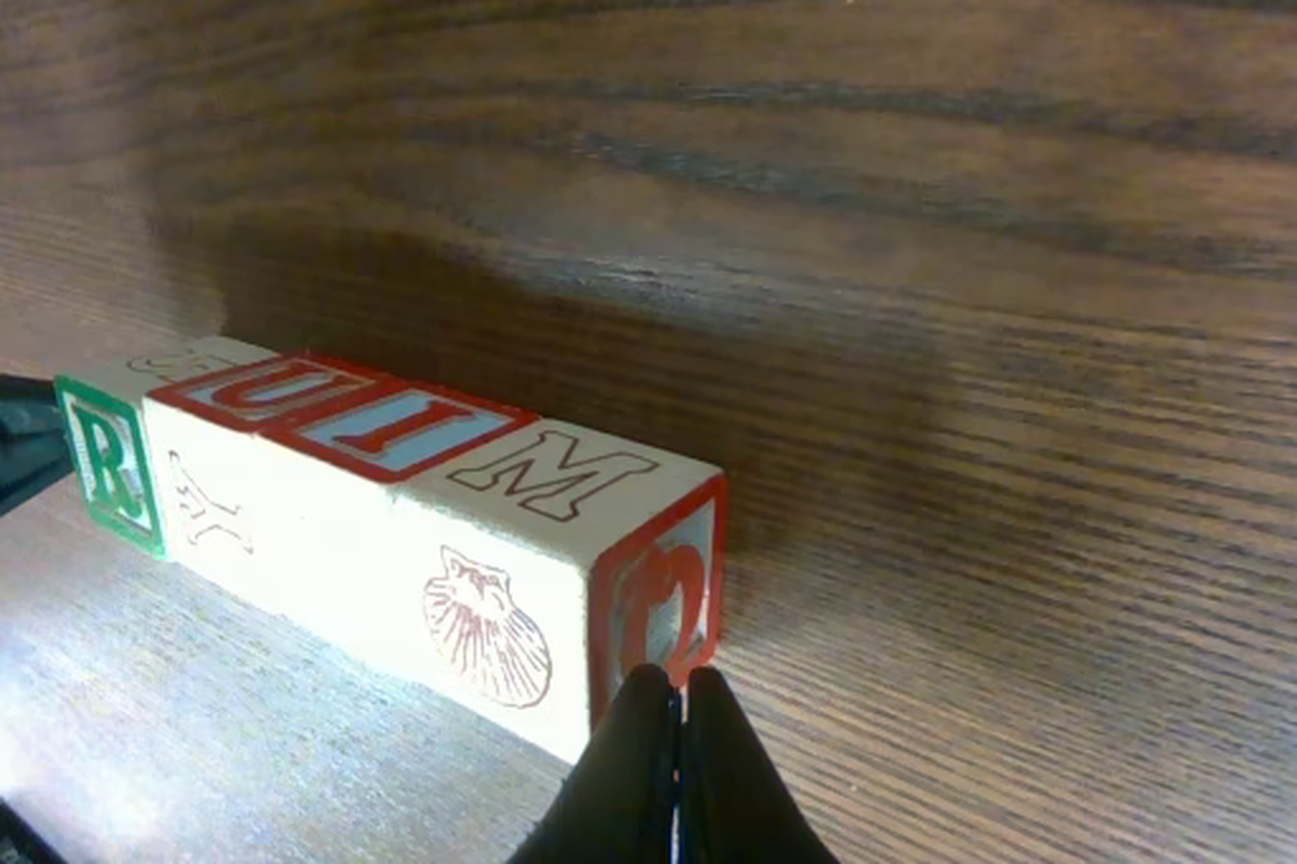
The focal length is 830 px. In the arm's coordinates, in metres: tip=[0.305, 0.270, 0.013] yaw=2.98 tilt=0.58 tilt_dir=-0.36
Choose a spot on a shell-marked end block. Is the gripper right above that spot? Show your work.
Shell-marked end block: at (505, 622)
Spot straight below the gripper: (761, 614)
Gap right in the picture ≈ -0.018 m
Gap up in the picture ≈ 0.009 m
Picture right, in the arm's axes = (cos(yaw), sin(yaw)) = (cos(2.98), sin(2.98)) = (-0.987, 0.161)
Picture up, in the arm's axes = (-sin(yaw), cos(yaw)) = (-0.161, -0.987)
Move = gap right × picture right + gap up × picture up = -0.018 × (-0.987, 0.161) + 0.009 × (-0.161, -0.987) = (0.016, -0.012) m
New position = tip + move = (0.305, 0.270) + (0.016, -0.012) = (0.321, 0.258) m
Length of the move = √(0.016² + (-0.012)²) = 0.02000 m
Lined up (within 0.02 m)? 0.02000 ≥ 0.02, so no
